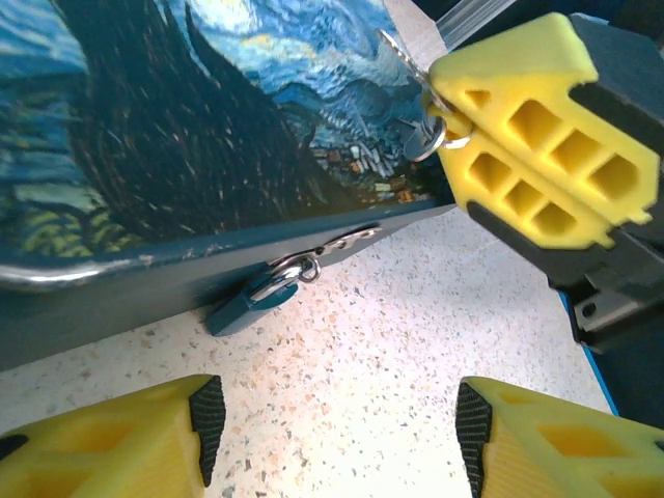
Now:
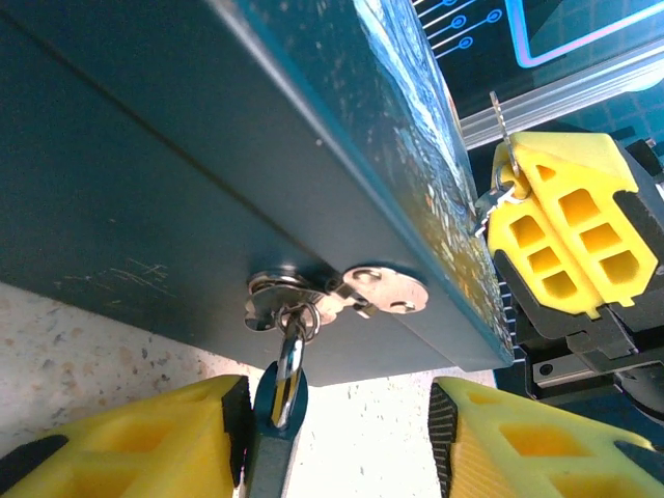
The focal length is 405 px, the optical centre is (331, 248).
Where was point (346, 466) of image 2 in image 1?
[337, 284]
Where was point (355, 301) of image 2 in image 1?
moved
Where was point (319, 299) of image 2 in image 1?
moved
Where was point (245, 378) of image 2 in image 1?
on the gripper
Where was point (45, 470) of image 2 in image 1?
on the gripper
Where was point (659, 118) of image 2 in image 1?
out of view
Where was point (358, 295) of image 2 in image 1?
moved
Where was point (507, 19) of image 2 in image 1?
out of view
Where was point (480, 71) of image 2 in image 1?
out of view
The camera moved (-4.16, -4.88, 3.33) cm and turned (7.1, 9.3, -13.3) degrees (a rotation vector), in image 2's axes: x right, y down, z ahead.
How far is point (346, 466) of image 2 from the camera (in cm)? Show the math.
In image 1: (337, 284)
Lens distortion: small
With the camera's turn undone = (337, 284) rotated by (-7.1, -9.3, 13.3) degrees = (256, 329)
Shift in y = 329 − 466 = -137 px
Pixels from centre = 329 − 248 = 81 px
Depth = (focal length × move down − pixels from centre × move ahead) / shift = (405 × (-4.88) − 81 × 3.33) / (-137) = (-1976.4 − 269.73) / (-137) = -2246.13 / (-137) = 16.4 cm
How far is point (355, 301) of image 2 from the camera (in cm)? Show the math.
In image 1: it moved, so can't triangulate
Depth by eye ≈ 7.8 cm
